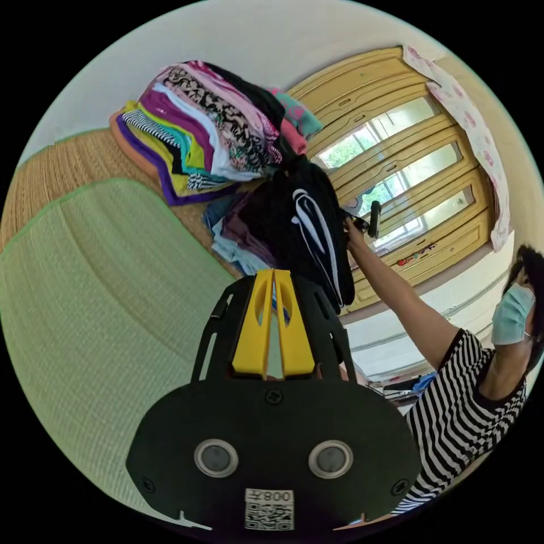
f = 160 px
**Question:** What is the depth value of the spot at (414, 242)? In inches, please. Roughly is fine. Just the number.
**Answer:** 42

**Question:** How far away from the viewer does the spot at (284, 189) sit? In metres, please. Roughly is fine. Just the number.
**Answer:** 0.30

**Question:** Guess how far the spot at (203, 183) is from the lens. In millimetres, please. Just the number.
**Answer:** 349

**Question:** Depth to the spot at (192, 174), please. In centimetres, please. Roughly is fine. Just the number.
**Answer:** 31

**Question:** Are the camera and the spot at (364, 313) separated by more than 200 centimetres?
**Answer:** no

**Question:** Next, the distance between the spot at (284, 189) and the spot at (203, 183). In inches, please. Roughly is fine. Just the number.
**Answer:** 9

